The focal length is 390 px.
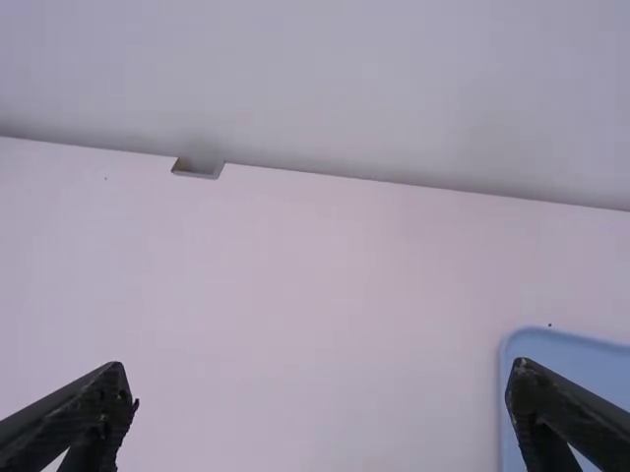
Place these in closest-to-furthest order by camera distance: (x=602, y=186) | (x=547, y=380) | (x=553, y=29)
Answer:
(x=547, y=380) → (x=553, y=29) → (x=602, y=186)

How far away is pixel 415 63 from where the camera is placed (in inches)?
14.91

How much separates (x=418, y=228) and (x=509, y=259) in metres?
0.099

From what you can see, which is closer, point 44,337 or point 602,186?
point 44,337

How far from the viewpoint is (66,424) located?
0.072 metres

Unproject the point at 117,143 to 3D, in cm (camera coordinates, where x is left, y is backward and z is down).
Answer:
(28.3, -54.5, -13.9)

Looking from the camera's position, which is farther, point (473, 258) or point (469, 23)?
point (473, 258)

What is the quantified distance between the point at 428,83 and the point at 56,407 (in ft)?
1.339

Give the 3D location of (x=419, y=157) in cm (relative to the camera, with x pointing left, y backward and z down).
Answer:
(-12.6, -47.0, -10.1)

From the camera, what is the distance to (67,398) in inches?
2.89

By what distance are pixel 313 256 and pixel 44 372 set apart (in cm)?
27.2

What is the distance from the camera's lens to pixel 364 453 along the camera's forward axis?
0.303 meters

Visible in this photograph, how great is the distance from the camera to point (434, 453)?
30.2 centimetres

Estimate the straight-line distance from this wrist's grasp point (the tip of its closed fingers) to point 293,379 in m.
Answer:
0.259

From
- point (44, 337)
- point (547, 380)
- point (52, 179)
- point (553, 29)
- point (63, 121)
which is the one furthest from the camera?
point (63, 121)

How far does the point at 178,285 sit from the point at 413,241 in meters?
0.254

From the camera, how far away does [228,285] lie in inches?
15.54

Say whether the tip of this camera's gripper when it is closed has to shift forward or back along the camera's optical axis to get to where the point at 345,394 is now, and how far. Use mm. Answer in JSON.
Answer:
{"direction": "forward", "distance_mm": 235}

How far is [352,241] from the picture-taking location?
0.425 metres

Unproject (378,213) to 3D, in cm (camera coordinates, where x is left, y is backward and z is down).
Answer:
(-7.2, -44.8, -3.1)

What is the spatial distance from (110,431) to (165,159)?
473mm

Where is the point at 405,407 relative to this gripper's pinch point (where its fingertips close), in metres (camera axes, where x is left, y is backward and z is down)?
(-0.074, -0.228, 0.105)

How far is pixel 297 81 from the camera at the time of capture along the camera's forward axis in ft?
1.371

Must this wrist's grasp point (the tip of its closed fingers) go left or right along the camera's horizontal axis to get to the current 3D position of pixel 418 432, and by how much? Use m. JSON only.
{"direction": "right", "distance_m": 0.083}

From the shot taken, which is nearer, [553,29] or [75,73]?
[553,29]

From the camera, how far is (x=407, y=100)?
412mm

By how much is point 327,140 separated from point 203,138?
0.167 meters
